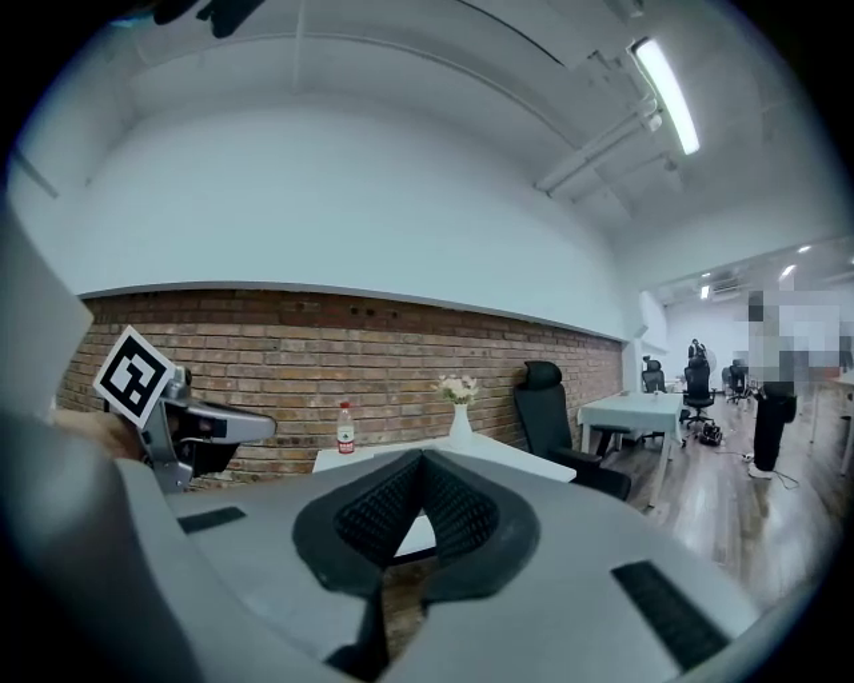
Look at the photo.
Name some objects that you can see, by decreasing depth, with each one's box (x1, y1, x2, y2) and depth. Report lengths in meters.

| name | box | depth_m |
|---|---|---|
| black office chair | [514, 362, 631, 500] | 1.091 |
| flower bouquet | [436, 375, 478, 450] | 0.807 |
| white flower vase | [450, 404, 472, 448] | 0.798 |
| plastic bottle | [338, 402, 355, 455] | 0.672 |
| white desk | [312, 434, 576, 558] | 0.530 |

